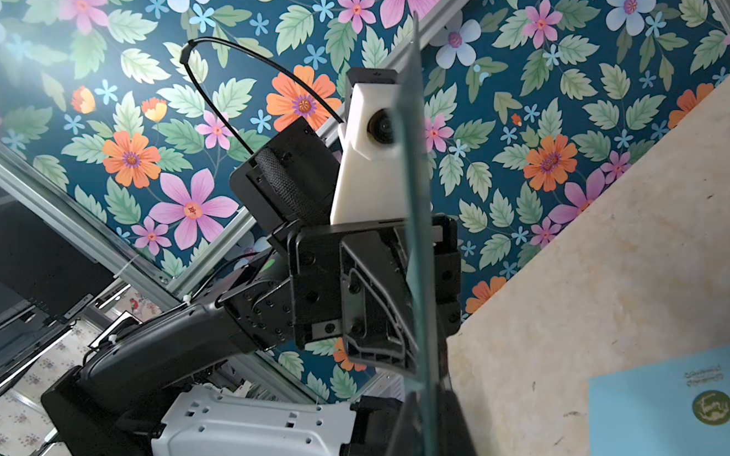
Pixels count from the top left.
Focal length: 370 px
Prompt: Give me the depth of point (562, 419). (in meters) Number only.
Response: 0.389

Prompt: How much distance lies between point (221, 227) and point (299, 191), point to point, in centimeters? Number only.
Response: 50.3

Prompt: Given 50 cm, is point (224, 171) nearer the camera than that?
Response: no

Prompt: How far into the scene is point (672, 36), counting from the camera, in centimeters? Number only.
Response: 51.6

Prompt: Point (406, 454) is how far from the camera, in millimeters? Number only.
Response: 78

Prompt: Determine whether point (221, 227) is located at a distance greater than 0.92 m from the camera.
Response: no

